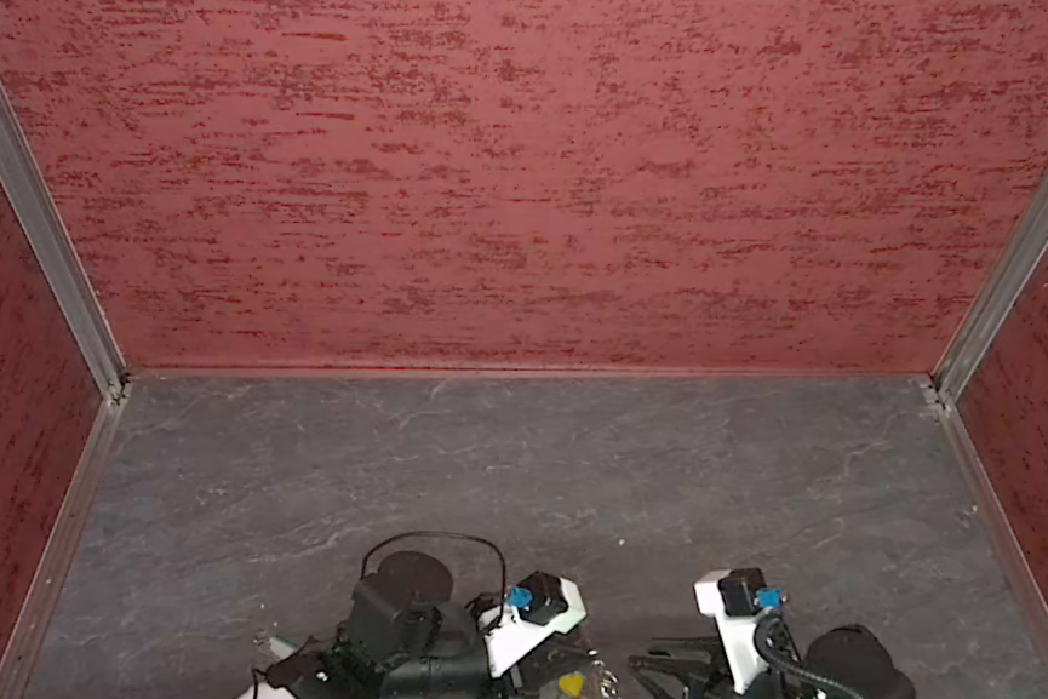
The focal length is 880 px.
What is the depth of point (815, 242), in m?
1.100
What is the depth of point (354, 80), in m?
0.935
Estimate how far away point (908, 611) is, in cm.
100.7
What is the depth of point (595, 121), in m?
0.968
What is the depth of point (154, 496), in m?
1.107
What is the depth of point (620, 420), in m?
1.195
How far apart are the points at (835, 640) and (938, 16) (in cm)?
66.7
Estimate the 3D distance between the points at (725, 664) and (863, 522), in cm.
48.9
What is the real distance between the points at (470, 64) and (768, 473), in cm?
61.4
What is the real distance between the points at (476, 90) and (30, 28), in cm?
46.3
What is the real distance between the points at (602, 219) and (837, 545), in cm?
48.9
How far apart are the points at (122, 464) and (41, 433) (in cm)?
10.2
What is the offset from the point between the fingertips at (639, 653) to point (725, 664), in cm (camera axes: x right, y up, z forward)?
5.3, 1.1, -8.7
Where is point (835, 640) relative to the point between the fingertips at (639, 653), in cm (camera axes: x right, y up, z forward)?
11.7, 4.2, -14.6
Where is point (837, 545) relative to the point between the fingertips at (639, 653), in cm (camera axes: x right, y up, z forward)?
29.0, 6.7, 29.0
